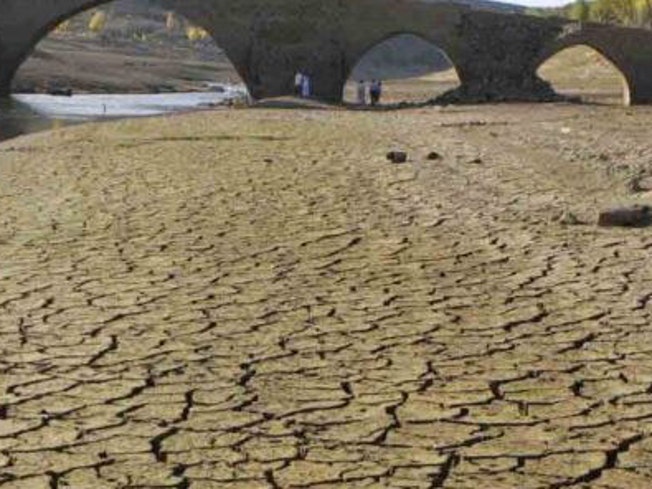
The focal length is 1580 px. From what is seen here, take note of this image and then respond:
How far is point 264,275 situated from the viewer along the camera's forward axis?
8.07 metres

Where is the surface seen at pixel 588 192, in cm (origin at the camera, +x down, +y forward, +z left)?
(-37, 1187, -190)

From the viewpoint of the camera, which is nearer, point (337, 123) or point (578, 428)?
point (578, 428)

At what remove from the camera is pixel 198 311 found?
7022 millimetres

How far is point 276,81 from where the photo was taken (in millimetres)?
38506

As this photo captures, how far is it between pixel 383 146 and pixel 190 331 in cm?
1089

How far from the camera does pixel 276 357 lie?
19.9ft

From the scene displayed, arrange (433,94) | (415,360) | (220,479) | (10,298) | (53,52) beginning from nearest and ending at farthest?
(220,479) → (415,360) → (10,298) → (433,94) → (53,52)

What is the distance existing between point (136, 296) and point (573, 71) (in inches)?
1440

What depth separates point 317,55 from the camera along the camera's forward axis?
38.2 meters

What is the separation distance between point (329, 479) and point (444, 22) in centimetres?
3313

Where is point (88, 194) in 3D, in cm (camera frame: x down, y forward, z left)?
(-39, 1220, 184)

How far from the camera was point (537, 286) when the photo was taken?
7.64 metres

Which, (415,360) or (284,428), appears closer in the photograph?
(284,428)

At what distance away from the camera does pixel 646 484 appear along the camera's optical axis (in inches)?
175

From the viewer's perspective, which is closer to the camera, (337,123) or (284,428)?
(284,428)

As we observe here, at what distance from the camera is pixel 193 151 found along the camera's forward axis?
650 inches

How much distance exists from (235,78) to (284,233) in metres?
53.6

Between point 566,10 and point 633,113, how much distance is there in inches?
1399

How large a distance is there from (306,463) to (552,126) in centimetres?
1726

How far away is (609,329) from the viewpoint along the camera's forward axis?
21.7ft

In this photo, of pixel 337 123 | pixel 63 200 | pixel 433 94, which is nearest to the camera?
pixel 63 200

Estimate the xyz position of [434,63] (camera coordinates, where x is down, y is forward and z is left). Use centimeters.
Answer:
(-851, 7618, -506)
